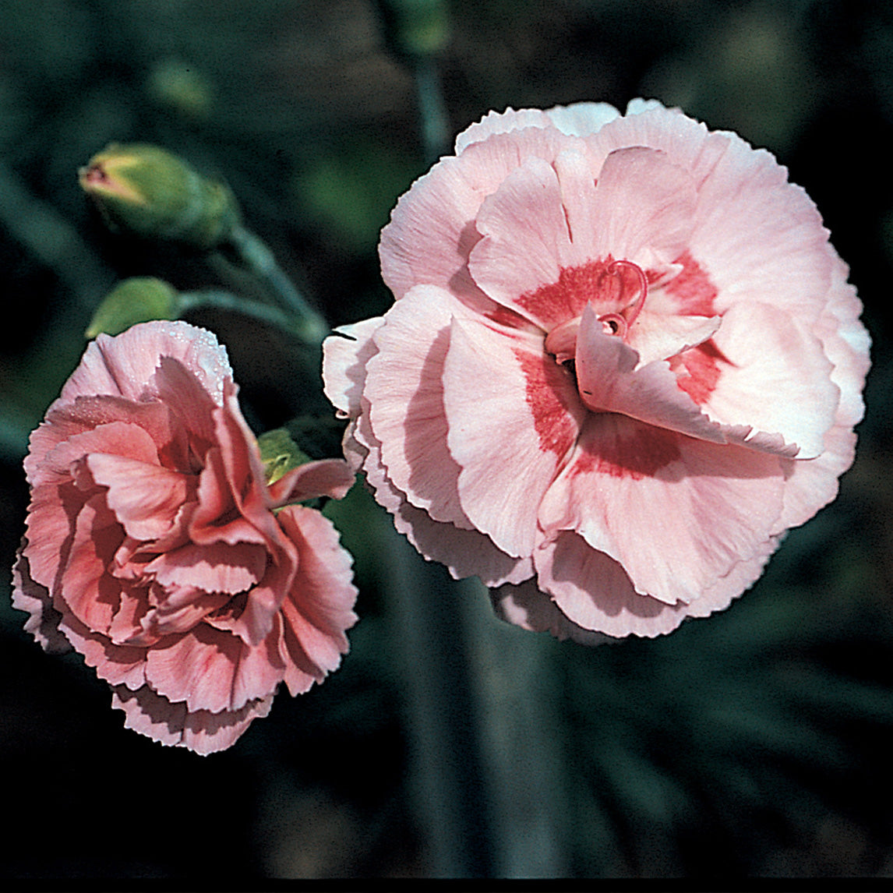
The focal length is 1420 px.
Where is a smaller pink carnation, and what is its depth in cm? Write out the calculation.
Location: (177, 544)
Endpoints: (102, 337), (248, 722)
Apparent size = √((248 - 102)² + (722 - 337)²) = 412 px
True size ≈ 3.5 cm
Depth = focal length × true size / apparent size = 1420 × 3.5 / 412 = 12.1 cm
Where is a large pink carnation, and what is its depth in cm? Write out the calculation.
Location: (605, 368)
Endpoints: (552, 631), (654, 104)
Apparent size = √((654 - 552)² + (631 - 104)²) = 537 px
True size ≈ 4.8 cm
Depth = focal length × true size / apparent size = 1420 × 4.8 / 537 = 12.7 cm
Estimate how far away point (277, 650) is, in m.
0.12
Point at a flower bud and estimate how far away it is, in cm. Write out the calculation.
Location: (159, 196)
Endpoints: (82, 168), (236, 225)
Apparent size = √((236 - 82)² + (225 - 168)²) = 164 px
True size ≈ 1.8 cm
Depth = focal length × true size / apparent size = 1420 × 1.8 / 164 = 15.6 cm
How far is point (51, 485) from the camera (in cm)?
12.3
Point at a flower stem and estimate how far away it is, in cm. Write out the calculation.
Location: (242, 309)
Endpoints: (181, 293), (317, 341)
Apparent size = √((317 - 181)² + (341 - 293)²) = 144 px
True size ≈ 1.7 cm
Depth = focal length × true size / apparent size = 1420 × 1.7 / 144 = 16.8 cm
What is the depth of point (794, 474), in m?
0.13
